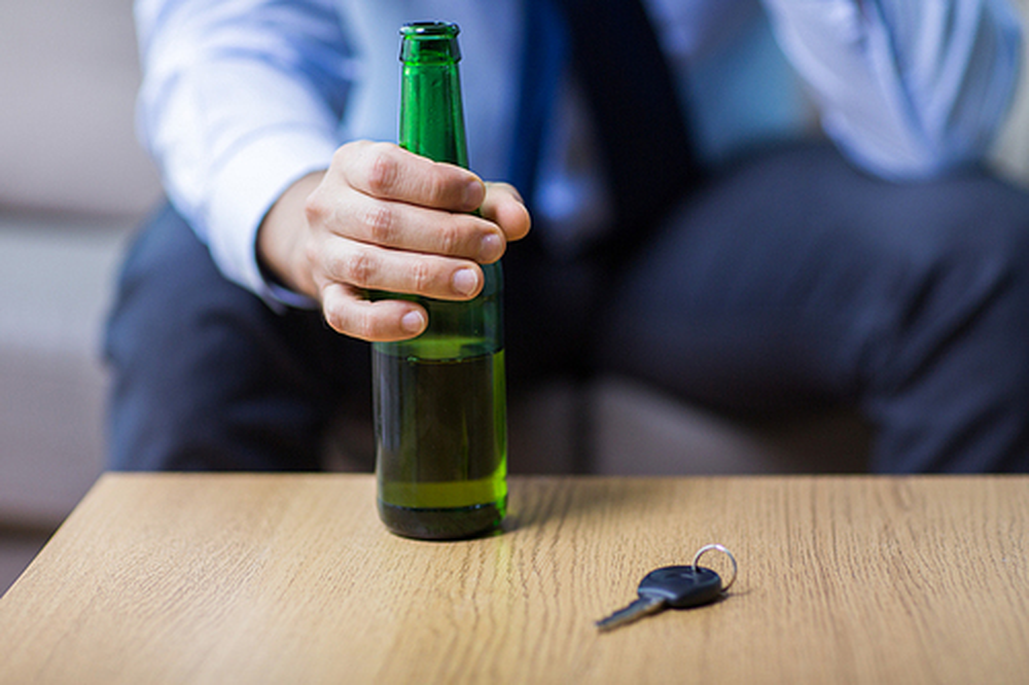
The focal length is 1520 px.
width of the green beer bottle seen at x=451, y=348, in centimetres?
I'd say 5.7 centimetres.
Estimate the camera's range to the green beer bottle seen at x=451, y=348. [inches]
27.1 inches or so.
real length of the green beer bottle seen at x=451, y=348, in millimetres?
I'd say 231 millimetres.
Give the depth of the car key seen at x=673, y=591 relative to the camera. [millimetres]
Estimated at 626 millimetres.
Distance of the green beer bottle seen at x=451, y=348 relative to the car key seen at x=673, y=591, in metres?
Looks like 0.150 metres.
